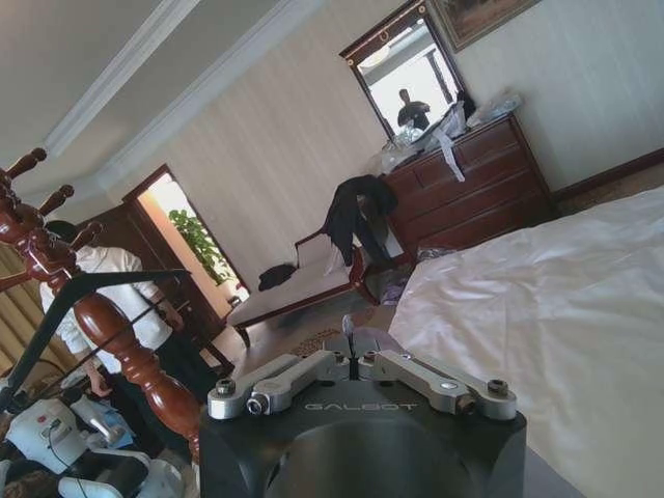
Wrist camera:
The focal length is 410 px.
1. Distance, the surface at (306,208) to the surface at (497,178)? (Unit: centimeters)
around 188.3 cm
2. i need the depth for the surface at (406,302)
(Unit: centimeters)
around 154.4 cm
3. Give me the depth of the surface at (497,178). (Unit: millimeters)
around 2874 mm
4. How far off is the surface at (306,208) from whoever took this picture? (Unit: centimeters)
around 411.2 cm
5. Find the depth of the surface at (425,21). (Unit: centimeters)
around 300.0 cm
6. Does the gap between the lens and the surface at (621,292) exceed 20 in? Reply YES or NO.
YES
